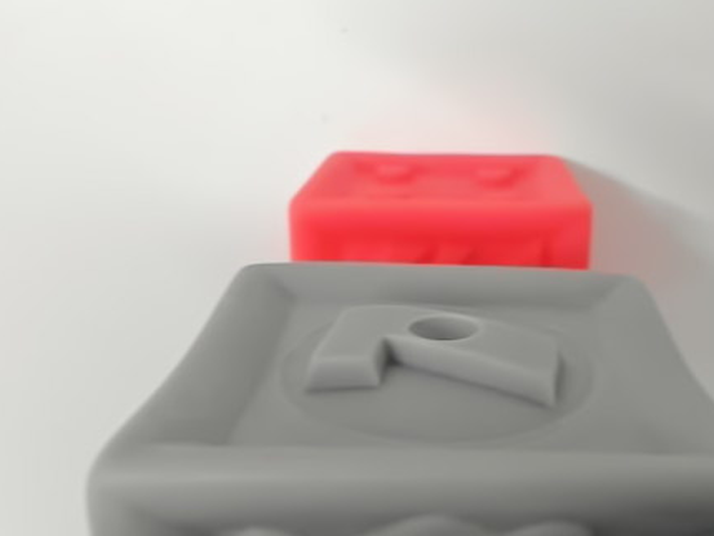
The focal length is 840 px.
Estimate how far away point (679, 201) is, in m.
0.197
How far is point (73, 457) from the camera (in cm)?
21.6
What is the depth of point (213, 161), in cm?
19.5
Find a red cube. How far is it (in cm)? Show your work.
Location: (371, 206)
Edges: (291, 204), (590, 213)
Size in pixels = √((590 - 291)² + (213 - 204)²) = 299 px
True size ≈ 5.2 cm
Depth = focal length × true size / size in pixels = 840 × 5.2 / 299 = 14.6 cm
